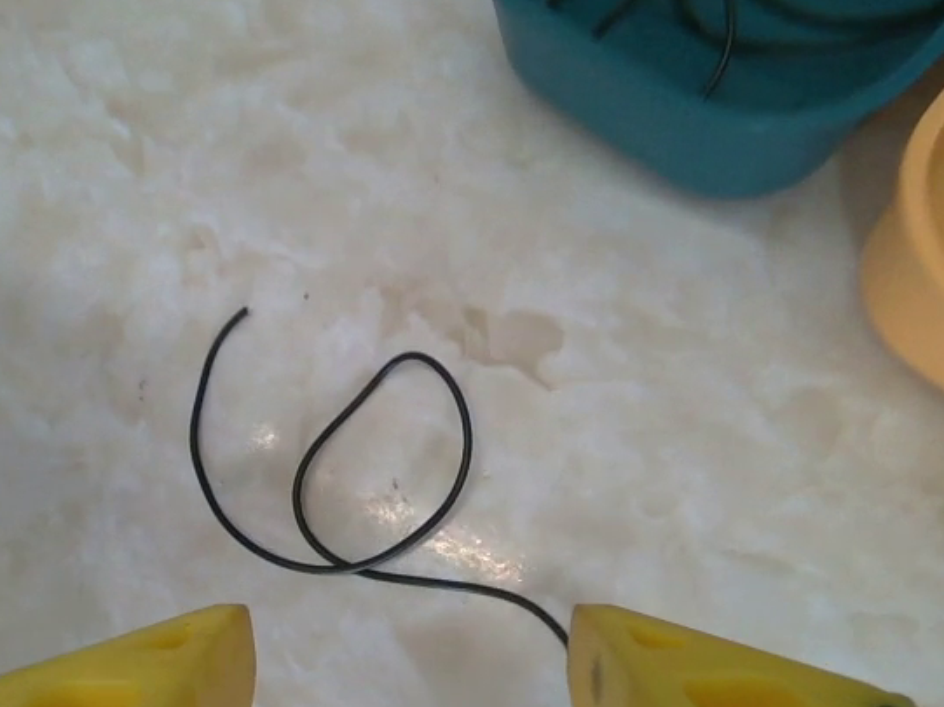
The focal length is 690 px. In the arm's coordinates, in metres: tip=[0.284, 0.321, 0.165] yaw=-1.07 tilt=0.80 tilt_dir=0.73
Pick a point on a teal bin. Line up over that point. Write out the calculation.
Teal bin: at (745, 137)
Going straight down, the gripper lands at: (510, 620)
Offset right in the picture ≈ 0.082 m
Offset up in the picture ≈ 0.136 m
Picture right, in the arm's axes = (cos(yaw), sin(yaw)) = (cos(-1.07), sin(-1.07)) = (0.480, -0.877)
Picture up, in the arm's axes = (-sin(yaw), cos(yaw)) = (0.877, 0.480)
Move = offset right * picture right + offset up * picture up = 0.082 * (0.480, -0.877) + 0.136 * (0.877, 0.480) = (0.159, -0.007) m
Target = tip + move = (0.284, 0.321) + (0.159, -0.007) = (0.443, 0.314) m
Length of the move = sqrt(0.159^2 + (-0.007)^2) = 0.159 m
Already lined up (within 0.02 m)? 0.159 >= 0.02, so no
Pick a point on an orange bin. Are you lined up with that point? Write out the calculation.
Orange bin: at (913, 274)
Going straight down, the gripper lands at: (510, 620)
Offset right in the picture ≈ 0.120 m
Offset up in the picture ≈ 0.090 m
Picture right, in the arm's axes = (cos(yaw), sin(yaw)) = (cos(-1.07), sin(-1.07)) = (0.480, -0.877)
Picture up, in the arm's axes = (-sin(yaw), cos(yaw)) = (0.877, 0.480)
Move = offset right * picture right + offset up * picture up = 0.120 * (0.480, -0.877) + 0.090 * (0.877, 0.480) = (0.137, -0.062) m
Target = tip + move = (0.284, 0.321) + (0.137, -0.062) = (0.421, 0.259) m
Length of the move = sqrt(0.137^2 + (-0.062)^2) = 0.150 m
Lined up (within 0.02 m)? 0.150 >= 0.02, so no
